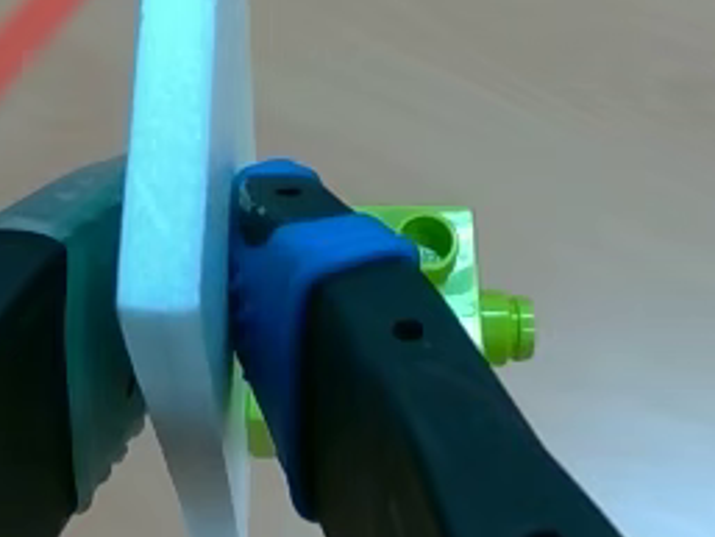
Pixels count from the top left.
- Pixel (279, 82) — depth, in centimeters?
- 38.2 cm
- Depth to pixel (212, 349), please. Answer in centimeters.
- 10.2 cm
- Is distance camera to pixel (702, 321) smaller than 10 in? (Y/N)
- N
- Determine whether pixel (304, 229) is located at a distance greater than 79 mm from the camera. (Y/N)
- Y
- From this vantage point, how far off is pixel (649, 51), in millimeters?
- 397 mm
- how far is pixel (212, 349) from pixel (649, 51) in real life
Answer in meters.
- 0.331 m
